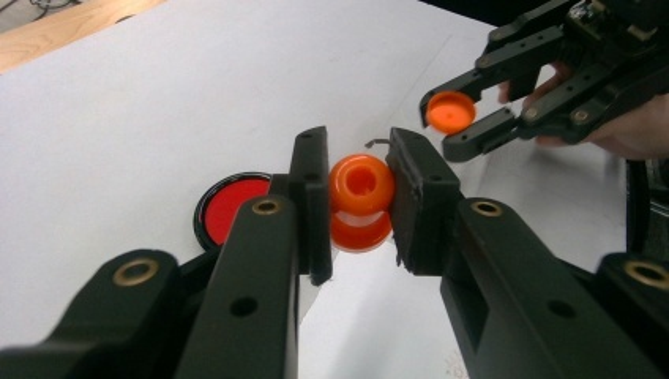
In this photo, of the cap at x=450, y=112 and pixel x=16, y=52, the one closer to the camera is the cap at x=450, y=112.
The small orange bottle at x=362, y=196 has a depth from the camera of 10.2 cm.
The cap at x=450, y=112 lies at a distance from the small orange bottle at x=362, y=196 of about 12.1 cm.
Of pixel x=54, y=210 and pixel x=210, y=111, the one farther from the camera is pixel x=210, y=111.
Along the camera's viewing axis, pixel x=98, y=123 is 26.3 cm out.
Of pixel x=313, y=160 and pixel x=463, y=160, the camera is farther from pixel x=463, y=160.
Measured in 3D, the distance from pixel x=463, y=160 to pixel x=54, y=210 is 25.3 cm.
